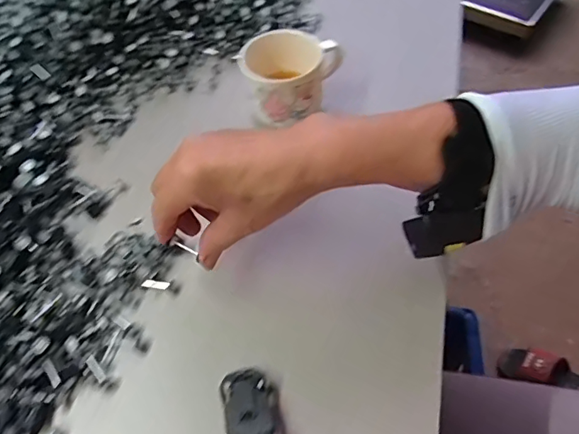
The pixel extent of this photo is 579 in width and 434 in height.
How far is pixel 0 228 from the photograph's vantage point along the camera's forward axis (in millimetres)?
401

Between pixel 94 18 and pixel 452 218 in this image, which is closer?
pixel 452 218

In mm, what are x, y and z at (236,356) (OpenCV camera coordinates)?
(-38, 101, 360)

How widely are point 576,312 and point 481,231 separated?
96.7 centimetres

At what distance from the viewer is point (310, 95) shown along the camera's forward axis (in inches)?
17.64

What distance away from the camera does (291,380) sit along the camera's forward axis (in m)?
0.349

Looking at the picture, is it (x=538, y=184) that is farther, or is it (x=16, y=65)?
(x=16, y=65)

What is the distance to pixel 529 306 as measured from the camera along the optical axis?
1156mm

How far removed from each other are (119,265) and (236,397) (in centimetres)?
13.9

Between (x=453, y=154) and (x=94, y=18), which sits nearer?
(x=453, y=154)

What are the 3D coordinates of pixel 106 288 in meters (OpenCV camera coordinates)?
(-0.143, 0.056, 0.391)

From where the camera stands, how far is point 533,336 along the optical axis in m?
1.086

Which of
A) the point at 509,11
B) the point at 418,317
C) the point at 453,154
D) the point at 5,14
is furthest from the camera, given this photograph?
the point at 509,11

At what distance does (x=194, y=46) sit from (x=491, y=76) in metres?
1.411

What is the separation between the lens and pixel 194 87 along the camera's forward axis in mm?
520

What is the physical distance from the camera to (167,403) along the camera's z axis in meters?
0.342

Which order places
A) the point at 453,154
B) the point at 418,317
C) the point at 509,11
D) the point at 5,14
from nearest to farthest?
the point at 453,154
the point at 418,317
the point at 5,14
the point at 509,11

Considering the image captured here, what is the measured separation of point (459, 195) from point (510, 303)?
94.7 centimetres

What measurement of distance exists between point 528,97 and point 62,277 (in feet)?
1.220

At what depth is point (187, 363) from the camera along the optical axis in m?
0.354

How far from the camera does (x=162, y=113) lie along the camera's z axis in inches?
20.27

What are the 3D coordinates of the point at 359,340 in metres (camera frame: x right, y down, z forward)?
(0.051, 0.091, 0.363)

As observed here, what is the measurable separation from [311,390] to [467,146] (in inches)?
7.74
